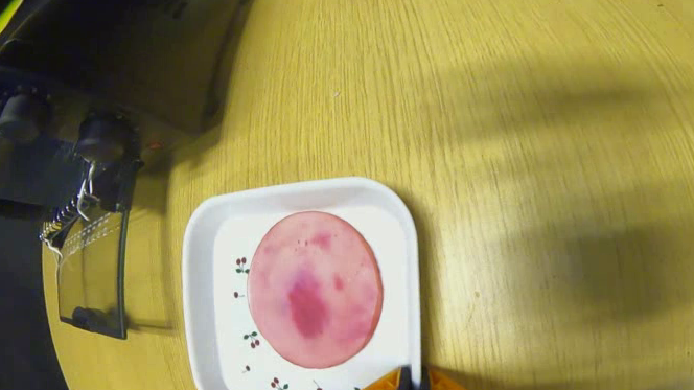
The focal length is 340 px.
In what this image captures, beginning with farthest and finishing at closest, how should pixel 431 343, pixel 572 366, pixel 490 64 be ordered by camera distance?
1. pixel 490 64
2. pixel 431 343
3. pixel 572 366

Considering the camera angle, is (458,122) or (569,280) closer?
(569,280)

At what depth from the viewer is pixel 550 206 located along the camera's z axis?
0.12 metres

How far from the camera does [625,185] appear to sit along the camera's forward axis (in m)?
0.10

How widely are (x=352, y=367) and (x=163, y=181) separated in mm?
229

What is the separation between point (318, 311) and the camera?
149mm

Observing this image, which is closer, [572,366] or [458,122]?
[572,366]

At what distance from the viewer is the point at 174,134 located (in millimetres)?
216

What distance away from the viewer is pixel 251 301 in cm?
17.2

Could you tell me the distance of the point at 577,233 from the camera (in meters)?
0.11

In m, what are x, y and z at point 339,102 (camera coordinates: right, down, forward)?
(-0.006, -0.059, 0.184)

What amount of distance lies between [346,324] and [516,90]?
5.89 inches

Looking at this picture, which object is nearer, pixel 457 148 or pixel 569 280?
pixel 569 280

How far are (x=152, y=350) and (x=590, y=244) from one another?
1.076 feet

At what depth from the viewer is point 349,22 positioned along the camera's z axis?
0.659 ft

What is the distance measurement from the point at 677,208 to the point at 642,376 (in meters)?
0.08

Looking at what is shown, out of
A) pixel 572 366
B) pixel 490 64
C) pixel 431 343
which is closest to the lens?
pixel 572 366

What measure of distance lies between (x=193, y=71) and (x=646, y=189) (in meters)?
0.29

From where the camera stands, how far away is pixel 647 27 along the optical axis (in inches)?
4.41

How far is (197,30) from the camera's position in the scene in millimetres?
224

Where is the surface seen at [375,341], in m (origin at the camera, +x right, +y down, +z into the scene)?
(0.010, 0.073, 0.135)

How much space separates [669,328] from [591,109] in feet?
0.38

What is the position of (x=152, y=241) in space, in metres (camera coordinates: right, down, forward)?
(-0.171, 0.037, 0.250)
